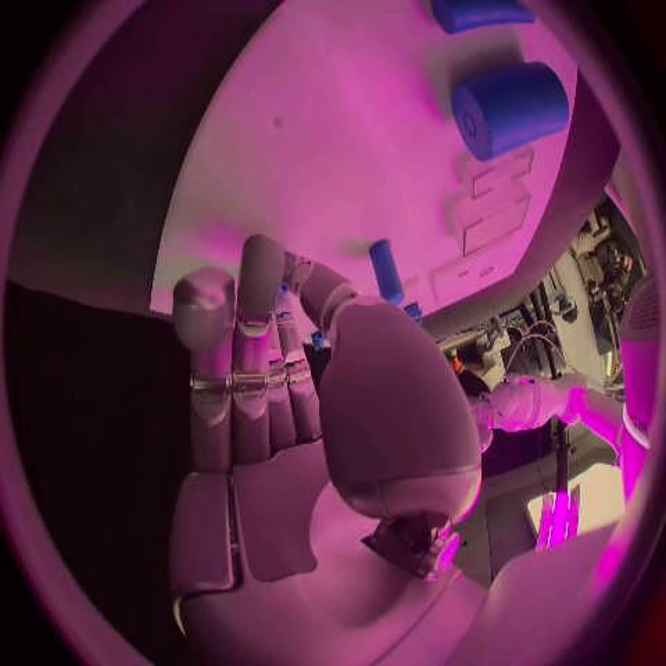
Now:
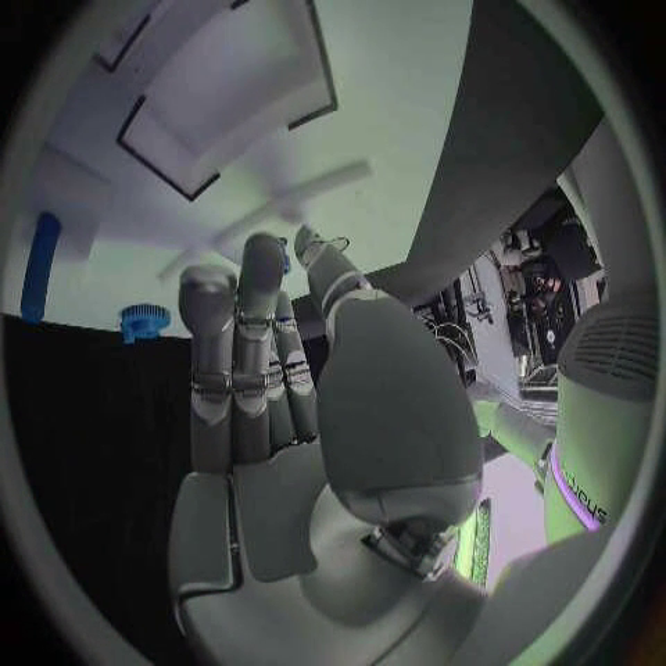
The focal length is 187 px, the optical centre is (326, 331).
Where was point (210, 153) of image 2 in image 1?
[480, 239]
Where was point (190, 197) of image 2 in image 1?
[463, 255]
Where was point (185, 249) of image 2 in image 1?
[416, 276]
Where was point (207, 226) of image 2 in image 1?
[437, 264]
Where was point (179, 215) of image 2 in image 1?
[431, 258]
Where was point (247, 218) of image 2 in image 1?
[456, 261]
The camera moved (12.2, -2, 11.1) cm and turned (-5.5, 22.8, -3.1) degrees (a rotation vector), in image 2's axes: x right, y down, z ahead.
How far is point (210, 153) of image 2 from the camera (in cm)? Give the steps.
Match in image 1: (480, 239)
Lens distortion: too large to triangulate
Depth ≈ 4.8 cm
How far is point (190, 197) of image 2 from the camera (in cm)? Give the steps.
Match in image 1: (463, 255)
Lens distortion: too large to triangulate
Depth ≈ 5.8 cm
